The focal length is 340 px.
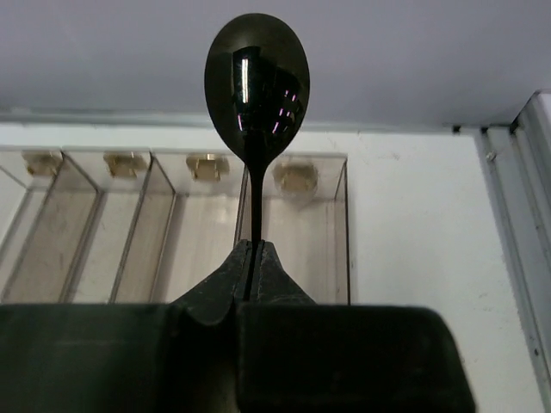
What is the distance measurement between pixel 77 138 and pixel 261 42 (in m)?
0.34

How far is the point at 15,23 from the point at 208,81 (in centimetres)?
36.2

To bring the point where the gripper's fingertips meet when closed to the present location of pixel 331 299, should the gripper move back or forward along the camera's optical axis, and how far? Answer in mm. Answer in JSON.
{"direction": "forward", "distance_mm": 124}

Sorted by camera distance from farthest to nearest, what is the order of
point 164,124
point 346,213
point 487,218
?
point 164,124
point 487,218
point 346,213

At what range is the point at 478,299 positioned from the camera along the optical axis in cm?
26.9

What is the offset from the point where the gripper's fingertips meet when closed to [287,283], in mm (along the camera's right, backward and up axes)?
(10, 55, -4)

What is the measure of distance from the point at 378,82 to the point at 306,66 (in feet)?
0.91

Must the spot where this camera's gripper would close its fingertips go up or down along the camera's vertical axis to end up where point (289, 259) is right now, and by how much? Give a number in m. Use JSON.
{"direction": "down", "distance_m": 0.026}

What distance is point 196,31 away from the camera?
33.7 centimetres

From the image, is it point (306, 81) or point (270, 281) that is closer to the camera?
point (270, 281)

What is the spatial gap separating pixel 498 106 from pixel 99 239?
1.439ft

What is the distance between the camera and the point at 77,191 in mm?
313

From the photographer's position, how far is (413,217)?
306 millimetres

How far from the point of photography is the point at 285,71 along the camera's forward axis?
120 mm

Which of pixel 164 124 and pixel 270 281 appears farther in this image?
pixel 164 124

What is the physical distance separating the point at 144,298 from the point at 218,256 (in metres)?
0.07

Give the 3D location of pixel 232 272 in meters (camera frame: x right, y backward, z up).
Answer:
(-0.011, -0.103, -0.019)

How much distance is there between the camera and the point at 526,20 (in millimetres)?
299

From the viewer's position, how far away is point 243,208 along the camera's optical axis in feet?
0.98

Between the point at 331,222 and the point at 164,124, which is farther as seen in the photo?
the point at 164,124

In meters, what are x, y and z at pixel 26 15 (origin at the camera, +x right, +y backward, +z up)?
(-0.246, -0.339, 0.197)

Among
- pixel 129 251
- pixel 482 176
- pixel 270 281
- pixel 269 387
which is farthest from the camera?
pixel 482 176

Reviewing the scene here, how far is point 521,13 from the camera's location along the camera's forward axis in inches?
11.63

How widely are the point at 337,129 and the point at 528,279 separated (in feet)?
0.71

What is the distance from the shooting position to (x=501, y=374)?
0.24 m

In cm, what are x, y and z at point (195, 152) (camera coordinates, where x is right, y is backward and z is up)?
(-6.3, -28.8, 4.9)

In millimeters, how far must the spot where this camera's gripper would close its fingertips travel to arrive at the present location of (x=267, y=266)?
41
